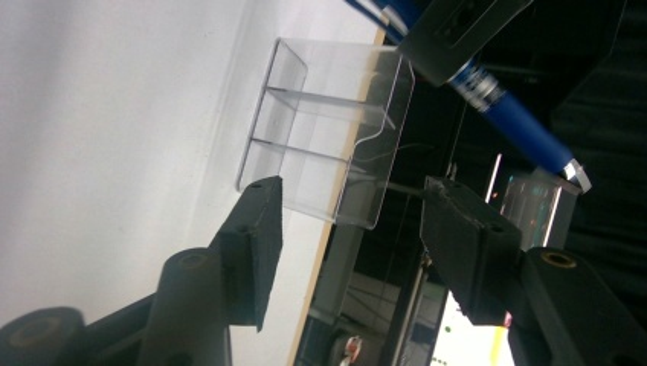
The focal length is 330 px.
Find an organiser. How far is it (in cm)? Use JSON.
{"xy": [337, 86], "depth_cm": 23.3}
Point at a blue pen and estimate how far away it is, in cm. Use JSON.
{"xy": [472, 81], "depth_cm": 12.8}
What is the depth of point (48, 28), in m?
0.13
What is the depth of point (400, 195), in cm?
189.1
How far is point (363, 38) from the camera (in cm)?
42.2
